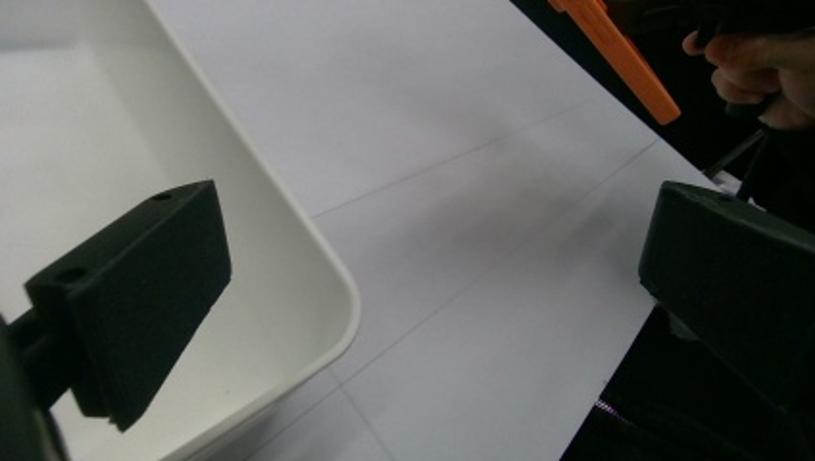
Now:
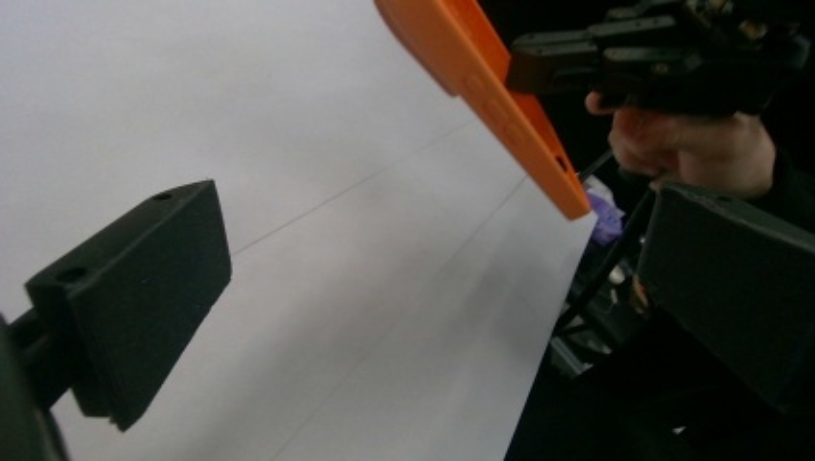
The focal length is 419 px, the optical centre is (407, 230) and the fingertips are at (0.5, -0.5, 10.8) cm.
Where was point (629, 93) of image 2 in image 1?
[719, 21]
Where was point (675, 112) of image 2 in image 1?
[764, 32]
